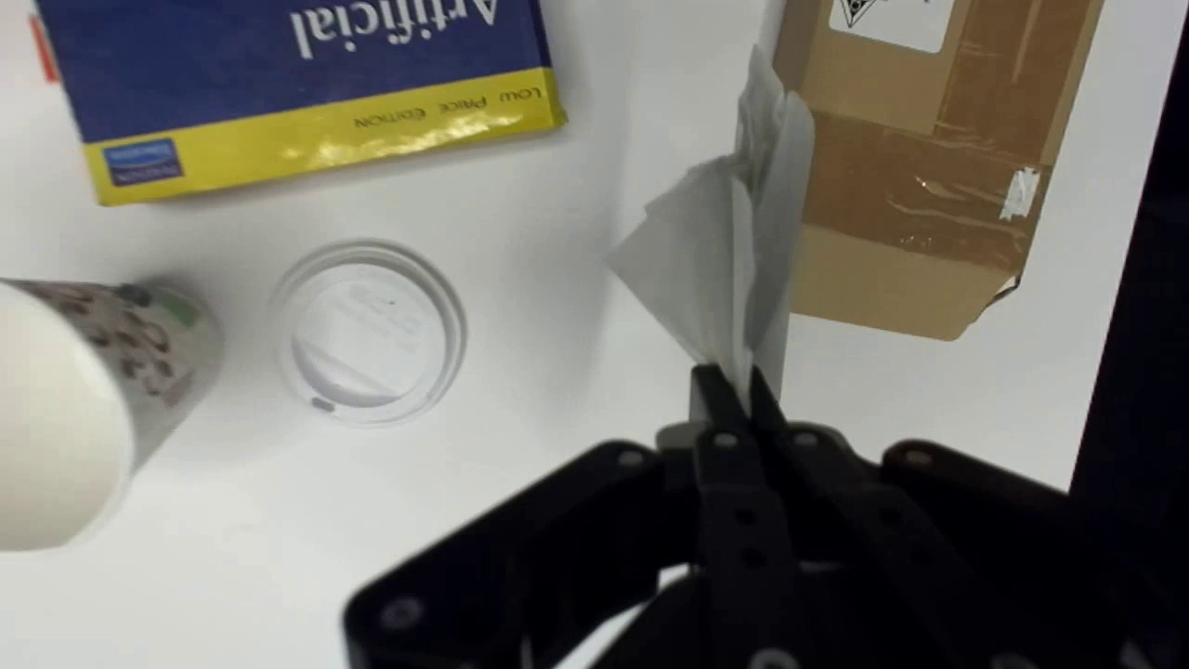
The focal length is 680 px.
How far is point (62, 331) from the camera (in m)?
0.206
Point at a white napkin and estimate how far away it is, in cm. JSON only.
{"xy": [703, 258], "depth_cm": 16.6}
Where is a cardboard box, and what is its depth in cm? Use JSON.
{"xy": [934, 80], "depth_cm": 29.8}
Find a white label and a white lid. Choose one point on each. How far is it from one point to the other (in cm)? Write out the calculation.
White label: pixel (922, 29), depth ≈ 29.3 cm
White lid: pixel (365, 305), depth ≈ 31.2 cm
Offset in the image plane ≈ 27.3 cm
Depth offset = 31.2 - 29.3 = 1.9 cm
Straight-line distance = √(offset in the image plane² + depth offset²) = √(27.3² + 1.9²) = 27.4 cm
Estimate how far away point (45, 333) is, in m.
0.208
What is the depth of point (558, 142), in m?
0.326
